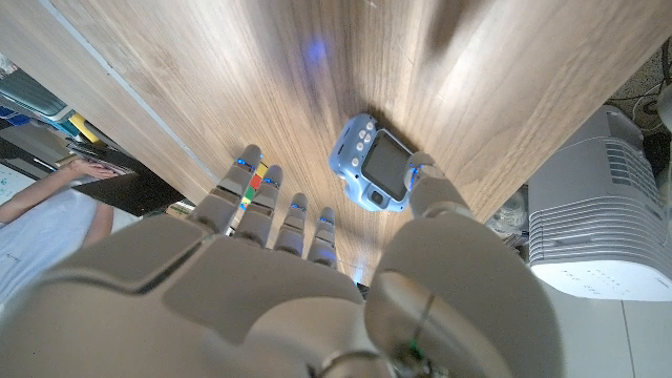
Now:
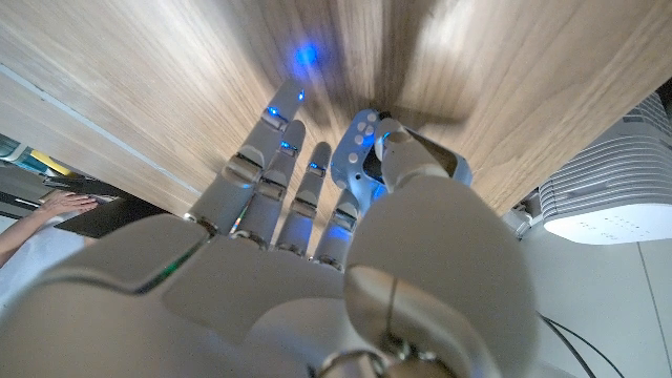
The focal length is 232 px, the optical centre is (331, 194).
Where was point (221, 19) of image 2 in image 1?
[269, 42]
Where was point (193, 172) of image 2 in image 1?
[214, 156]
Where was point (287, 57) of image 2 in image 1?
[311, 75]
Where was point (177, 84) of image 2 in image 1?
[224, 80]
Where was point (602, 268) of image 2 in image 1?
[587, 324]
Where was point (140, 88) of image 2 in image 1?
[193, 79]
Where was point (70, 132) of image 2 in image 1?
[119, 104]
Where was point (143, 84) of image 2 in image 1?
[196, 76]
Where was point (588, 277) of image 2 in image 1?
[573, 331]
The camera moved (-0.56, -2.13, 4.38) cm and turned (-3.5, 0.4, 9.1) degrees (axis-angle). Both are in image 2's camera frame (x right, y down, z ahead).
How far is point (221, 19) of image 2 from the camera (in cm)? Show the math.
Match in image 1: (269, 42)
Lens distortion: small, but non-square pixels can throw off triangulation
Estimated depth ≈ 12.5 cm
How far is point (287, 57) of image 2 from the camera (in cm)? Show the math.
Match in image 1: (311, 75)
Lens distortion: small, but non-square pixels can throw off triangulation
Estimated depth ≈ 13.7 cm
